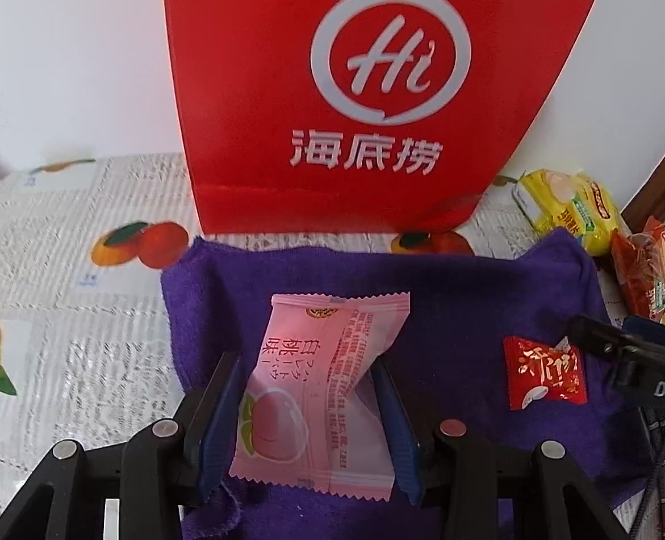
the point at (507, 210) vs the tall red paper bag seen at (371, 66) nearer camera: tall red paper bag seen at (371, 66)
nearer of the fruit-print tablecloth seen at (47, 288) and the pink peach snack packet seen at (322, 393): pink peach snack packet
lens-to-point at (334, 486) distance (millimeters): 89
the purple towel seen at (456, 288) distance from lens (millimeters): 244
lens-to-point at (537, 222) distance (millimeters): 328
